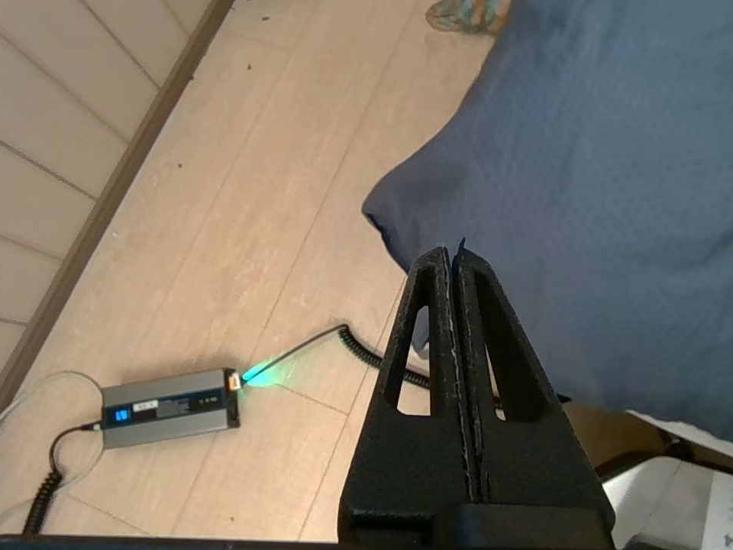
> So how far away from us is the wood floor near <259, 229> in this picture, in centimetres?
124.3 centimetres
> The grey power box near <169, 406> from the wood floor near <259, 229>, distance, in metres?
0.451 metres
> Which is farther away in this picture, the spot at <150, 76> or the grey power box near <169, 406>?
the spot at <150, 76>
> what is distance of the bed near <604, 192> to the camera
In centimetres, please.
31.2 centimetres
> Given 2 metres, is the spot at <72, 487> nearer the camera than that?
yep
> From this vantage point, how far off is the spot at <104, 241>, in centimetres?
130.7 centimetres
